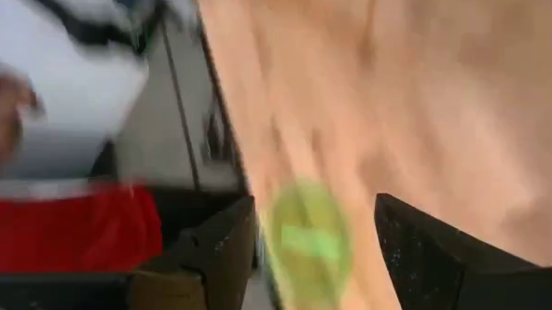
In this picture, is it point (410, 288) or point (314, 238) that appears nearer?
point (410, 288)

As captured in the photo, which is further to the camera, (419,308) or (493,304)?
(419,308)

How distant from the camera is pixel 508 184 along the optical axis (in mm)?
233

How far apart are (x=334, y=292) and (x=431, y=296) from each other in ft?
1.006

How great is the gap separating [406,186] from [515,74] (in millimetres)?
130

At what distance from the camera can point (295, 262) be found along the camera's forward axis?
1.291ft

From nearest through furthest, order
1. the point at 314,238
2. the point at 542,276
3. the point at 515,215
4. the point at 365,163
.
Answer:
the point at 542,276 → the point at 515,215 → the point at 365,163 → the point at 314,238

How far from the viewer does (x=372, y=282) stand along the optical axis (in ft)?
1.025

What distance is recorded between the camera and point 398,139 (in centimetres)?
30.3

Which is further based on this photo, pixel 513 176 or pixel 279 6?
pixel 279 6

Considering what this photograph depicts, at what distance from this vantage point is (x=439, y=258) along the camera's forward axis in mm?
66

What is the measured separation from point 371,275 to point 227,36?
0.460 meters

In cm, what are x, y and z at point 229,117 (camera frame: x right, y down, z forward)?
(-7.9, -6.4, 52.8)

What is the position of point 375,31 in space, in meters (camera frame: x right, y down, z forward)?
(0.111, -0.138, 0.332)

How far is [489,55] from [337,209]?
21.2 centimetres

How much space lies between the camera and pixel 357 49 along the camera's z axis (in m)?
0.347

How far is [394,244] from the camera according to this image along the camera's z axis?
0.087 m

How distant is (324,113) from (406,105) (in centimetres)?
10.4

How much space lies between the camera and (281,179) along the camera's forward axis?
0.424 metres

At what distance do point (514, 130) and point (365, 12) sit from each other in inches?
7.92

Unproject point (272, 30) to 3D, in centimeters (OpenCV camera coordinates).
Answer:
(-0.4, -19.1, 46.2)

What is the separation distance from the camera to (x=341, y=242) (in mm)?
344

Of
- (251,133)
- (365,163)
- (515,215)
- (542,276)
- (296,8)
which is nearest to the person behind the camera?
(542,276)
